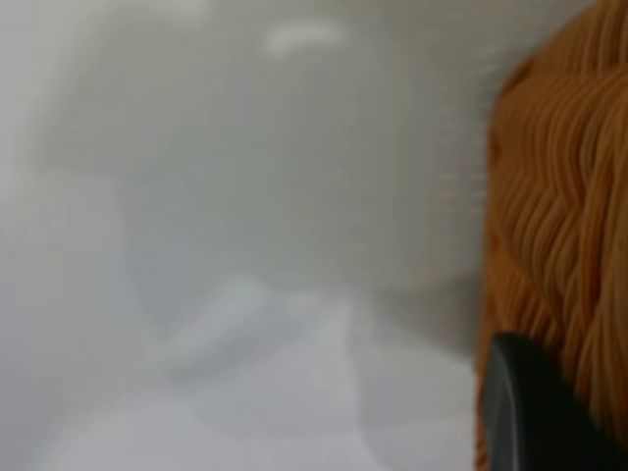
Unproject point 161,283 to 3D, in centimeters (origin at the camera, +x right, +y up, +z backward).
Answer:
(-4.9, -1.3, -18.6)

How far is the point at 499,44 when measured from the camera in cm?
17.4

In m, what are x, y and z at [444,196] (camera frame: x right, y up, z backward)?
(0.039, 0.015, -0.191)

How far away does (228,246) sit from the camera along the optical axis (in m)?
0.186

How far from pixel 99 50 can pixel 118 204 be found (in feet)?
0.140

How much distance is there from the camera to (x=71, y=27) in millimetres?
156

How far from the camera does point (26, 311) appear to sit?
0.183 meters

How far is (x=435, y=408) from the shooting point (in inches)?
8.81

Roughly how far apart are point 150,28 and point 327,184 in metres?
0.065

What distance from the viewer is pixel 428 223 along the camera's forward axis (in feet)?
0.635

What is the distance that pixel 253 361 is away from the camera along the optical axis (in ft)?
0.665

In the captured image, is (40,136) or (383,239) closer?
(40,136)

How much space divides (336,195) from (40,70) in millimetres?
88

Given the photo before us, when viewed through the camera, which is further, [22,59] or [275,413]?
[275,413]

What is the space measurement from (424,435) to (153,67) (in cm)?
16.0

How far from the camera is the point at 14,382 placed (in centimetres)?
19.1

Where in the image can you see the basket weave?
[569, 196]

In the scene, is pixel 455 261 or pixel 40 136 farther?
pixel 455 261
